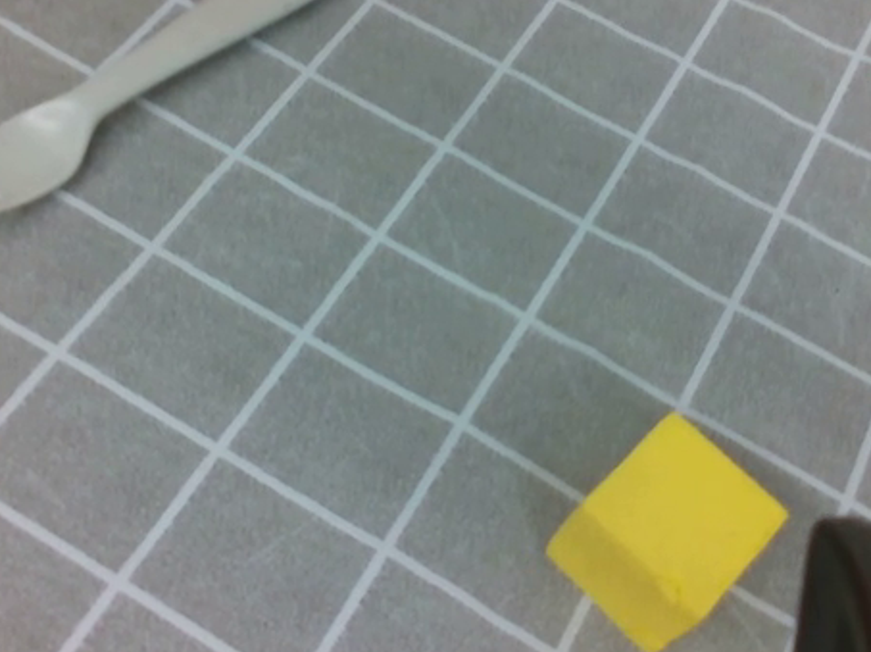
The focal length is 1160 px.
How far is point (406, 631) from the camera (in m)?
0.259
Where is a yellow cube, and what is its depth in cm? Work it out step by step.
Position in the image: (664, 531)
Endpoints: (598, 605), (737, 466)
Apparent size = sqrt((737 - 598)^2 + (605 - 466)^2) = 197 px
Actual size: about 4.5 cm
Depth = focal length * actual size / apparent size = 1160 * 4.5 / 197 = 26.5 cm
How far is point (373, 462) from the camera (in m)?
0.279
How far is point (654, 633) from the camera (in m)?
0.257
